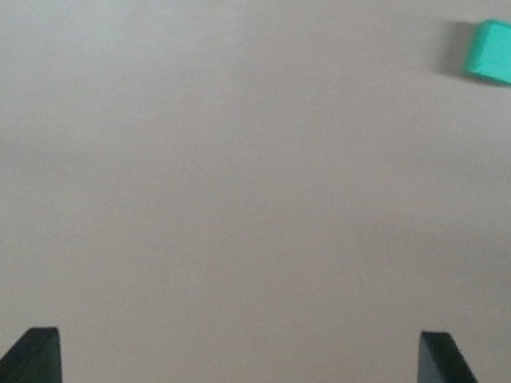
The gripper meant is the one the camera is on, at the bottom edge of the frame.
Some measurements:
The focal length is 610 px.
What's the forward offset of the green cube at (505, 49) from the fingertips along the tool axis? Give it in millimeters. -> 377 millimeters
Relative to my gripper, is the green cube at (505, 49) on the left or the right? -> Right
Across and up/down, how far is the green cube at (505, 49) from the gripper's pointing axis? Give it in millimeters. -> 208 millimeters right and 108 millimeters up
